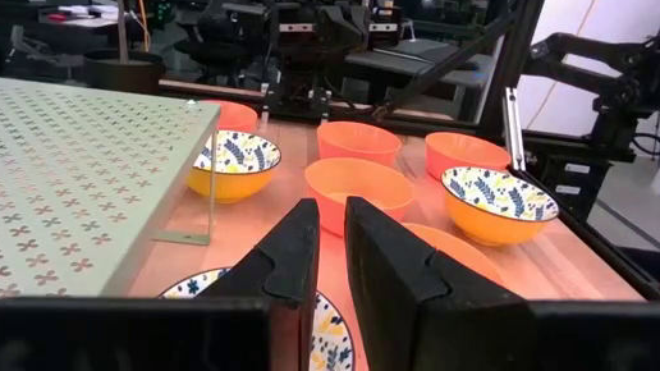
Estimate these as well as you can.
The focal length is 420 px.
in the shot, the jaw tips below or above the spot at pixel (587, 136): below
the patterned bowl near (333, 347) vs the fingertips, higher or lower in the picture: lower
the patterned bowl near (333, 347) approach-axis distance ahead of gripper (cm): 8
